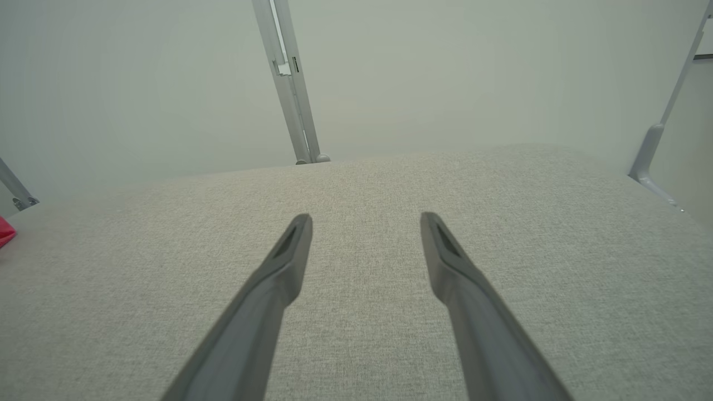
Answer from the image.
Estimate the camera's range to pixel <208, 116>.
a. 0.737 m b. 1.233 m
a.
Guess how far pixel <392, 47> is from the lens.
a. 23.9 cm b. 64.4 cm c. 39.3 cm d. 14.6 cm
b.
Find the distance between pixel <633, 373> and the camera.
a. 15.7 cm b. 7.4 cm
a.
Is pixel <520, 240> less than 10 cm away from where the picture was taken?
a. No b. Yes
a.
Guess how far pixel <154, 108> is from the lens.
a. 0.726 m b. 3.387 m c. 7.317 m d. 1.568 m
a.
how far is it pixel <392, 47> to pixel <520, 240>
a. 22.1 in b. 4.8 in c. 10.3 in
a.
